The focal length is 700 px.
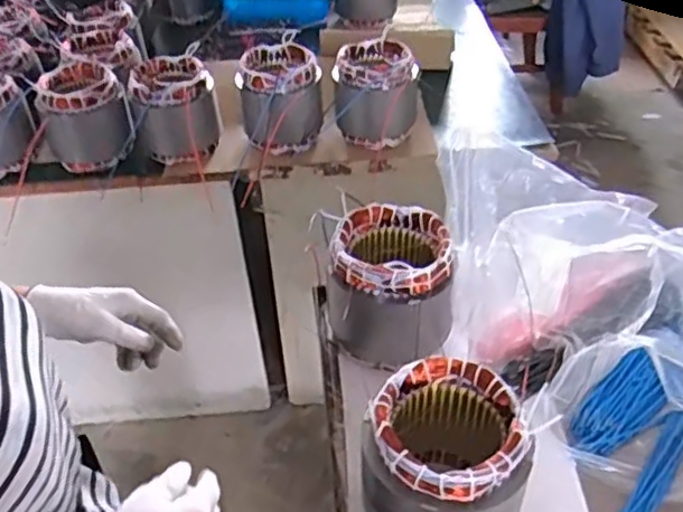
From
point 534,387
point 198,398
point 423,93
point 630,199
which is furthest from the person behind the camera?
point 198,398

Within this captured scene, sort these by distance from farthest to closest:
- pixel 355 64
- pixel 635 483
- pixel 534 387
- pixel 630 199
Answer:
1. pixel 355 64
2. pixel 630 199
3. pixel 534 387
4. pixel 635 483

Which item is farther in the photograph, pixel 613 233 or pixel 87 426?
pixel 87 426

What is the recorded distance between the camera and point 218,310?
163.3 centimetres

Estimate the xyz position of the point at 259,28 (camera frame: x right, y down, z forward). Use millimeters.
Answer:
(-218, -603, 1860)

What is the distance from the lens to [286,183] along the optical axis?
1424 millimetres

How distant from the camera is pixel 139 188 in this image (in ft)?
4.585

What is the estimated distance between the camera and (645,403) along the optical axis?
32.44 inches

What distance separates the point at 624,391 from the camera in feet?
2.758

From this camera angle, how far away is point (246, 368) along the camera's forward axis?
1803 millimetres

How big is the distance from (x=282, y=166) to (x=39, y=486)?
0.962m

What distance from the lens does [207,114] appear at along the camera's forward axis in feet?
4.497

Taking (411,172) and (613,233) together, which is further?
(411,172)

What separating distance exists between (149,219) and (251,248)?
0.227 m

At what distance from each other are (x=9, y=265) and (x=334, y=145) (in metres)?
0.683

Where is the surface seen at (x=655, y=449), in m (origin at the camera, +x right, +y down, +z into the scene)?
(0.355, 0.220, 0.796)

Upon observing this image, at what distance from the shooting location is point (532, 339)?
0.881 meters

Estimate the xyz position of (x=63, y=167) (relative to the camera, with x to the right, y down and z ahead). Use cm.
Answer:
(-56.0, -17.9, 141.6)

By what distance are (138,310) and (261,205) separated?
747 mm

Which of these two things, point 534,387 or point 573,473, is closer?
point 573,473

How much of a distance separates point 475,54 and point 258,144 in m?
1.397

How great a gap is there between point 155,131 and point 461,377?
3.151 ft

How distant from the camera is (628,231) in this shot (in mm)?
777
